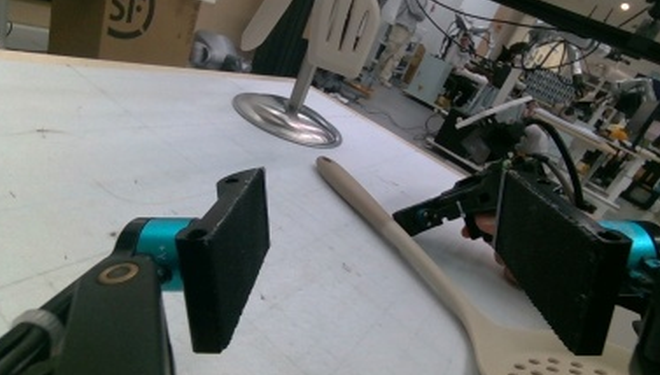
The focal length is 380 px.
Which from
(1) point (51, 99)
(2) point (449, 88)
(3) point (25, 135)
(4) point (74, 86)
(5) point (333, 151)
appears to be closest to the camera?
(3) point (25, 135)

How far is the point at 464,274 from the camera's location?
1.083 feet

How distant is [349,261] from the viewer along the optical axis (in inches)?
11.03

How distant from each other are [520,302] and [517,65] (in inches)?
127.92

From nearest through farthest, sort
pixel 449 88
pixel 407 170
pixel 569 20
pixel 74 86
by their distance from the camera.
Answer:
pixel 74 86 → pixel 407 170 → pixel 569 20 → pixel 449 88

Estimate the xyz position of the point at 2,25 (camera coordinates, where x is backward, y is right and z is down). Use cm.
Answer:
(-158.3, -132.9, -65.9)

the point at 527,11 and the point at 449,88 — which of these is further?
the point at 449,88

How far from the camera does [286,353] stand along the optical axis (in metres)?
0.193

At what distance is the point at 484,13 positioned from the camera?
3524 mm

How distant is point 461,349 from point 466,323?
21 mm

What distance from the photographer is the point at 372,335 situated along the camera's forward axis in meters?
0.225

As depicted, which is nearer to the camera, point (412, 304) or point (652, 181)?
point (412, 304)

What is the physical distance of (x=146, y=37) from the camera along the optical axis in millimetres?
1723

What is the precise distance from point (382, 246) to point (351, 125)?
316 millimetres

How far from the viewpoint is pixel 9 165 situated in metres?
0.231

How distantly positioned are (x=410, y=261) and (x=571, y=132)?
8.746ft

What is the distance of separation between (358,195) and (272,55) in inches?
51.09

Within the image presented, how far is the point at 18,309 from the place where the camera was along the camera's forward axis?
0.533 feet

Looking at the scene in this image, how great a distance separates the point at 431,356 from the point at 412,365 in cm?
1.8

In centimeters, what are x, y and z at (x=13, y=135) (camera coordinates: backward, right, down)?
(-25.7, -20.8, -3.4)

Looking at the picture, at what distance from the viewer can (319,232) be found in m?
0.299

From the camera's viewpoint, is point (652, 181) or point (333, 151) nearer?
point (333, 151)

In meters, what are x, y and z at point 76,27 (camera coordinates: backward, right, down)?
(-1.567, -1.032, -0.653)
